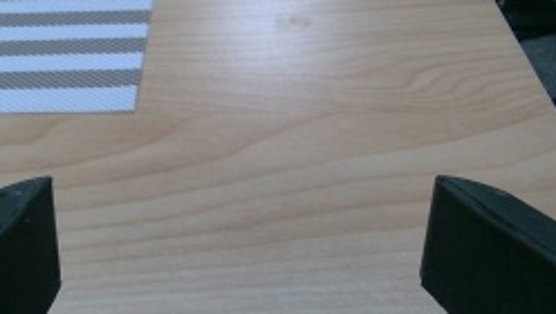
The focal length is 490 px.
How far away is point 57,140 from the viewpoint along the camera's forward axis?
184 mm

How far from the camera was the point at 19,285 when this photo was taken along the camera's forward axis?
7.2 centimetres

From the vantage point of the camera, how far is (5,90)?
200 millimetres

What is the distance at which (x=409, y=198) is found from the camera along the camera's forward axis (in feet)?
0.59

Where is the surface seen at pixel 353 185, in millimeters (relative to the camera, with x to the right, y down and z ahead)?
(26, 10, 180)

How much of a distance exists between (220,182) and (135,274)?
4.6 cm

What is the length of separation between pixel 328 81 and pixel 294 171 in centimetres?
5.1

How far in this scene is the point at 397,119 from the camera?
0.20 meters

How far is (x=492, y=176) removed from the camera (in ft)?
0.62

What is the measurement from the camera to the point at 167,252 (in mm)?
158

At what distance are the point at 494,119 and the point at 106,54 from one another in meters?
0.17

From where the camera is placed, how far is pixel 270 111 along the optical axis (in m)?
0.20

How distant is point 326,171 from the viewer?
18.4 cm

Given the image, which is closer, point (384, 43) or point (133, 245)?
point (133, 245)

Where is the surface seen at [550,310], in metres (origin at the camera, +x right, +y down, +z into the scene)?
(0.036, 0.021, 0.072)

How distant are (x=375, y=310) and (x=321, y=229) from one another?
3.1cm

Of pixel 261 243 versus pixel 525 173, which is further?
pixel 525 173

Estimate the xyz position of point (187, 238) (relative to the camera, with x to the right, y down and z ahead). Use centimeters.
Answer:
(-3.1, 2.8, 16.1)

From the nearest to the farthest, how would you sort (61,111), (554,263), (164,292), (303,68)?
(554,263), (164,292), (61,111), (303,68)

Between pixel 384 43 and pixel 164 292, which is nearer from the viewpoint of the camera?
pixel 164 292

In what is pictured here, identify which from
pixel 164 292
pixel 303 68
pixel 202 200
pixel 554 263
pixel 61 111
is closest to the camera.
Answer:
pixel 554 263

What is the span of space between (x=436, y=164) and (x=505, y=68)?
0.07 metres

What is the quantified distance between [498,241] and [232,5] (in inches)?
7.71
